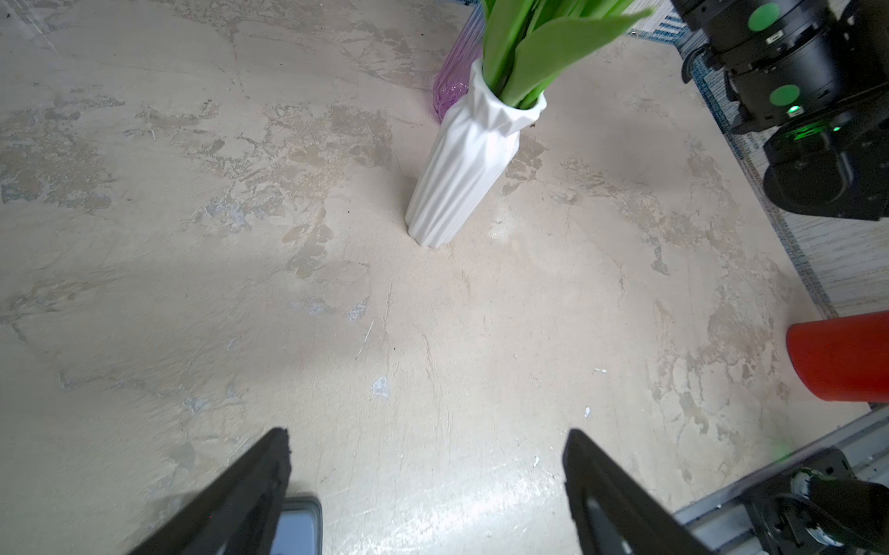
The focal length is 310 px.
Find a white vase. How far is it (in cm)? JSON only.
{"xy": [477, 139], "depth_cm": 21.1}
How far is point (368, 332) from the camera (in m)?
0.300
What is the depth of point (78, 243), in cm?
25.8
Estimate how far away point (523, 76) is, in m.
0.162
